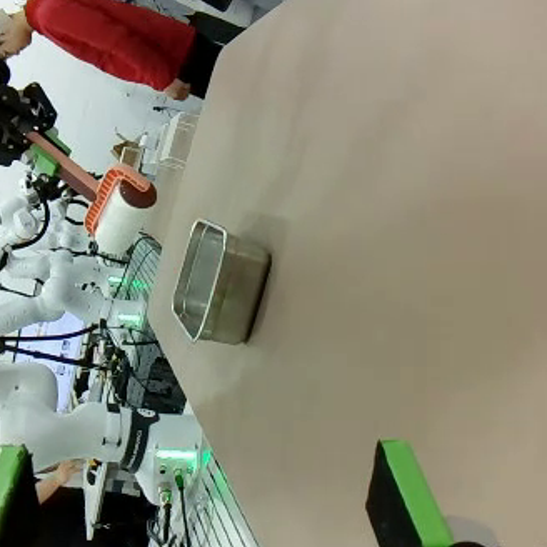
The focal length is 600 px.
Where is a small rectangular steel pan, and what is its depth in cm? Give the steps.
Pixel: (224, 284)
Edge pixels: (206, 340), (234, 236)
Span in the image = √((234 − 206)² + (340 − 236)²) = 108 px
Physical span ≈ 11.3 cm
Distance from the camera = focal length × physical span / span in the image = 600 × 11.3 / 108 = 62.8 cm
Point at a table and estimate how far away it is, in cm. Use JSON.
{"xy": [481, 187], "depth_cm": 33.6}
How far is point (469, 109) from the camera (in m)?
0.361
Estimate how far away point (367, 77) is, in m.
0.514
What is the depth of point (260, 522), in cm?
51.1
